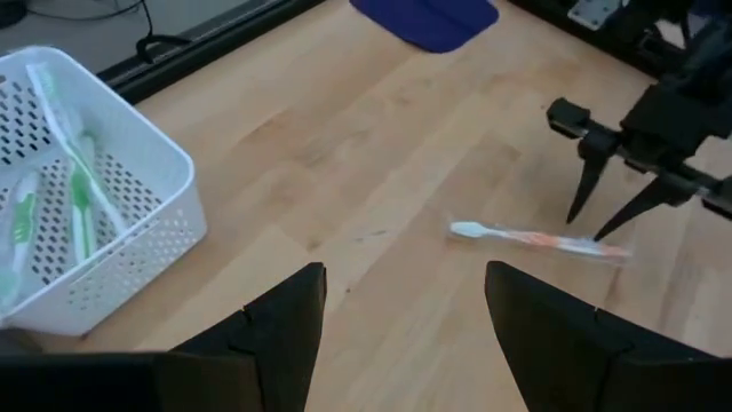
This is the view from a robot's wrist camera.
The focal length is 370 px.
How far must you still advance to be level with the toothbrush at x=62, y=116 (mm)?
205mm
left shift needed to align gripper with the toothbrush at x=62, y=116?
yes
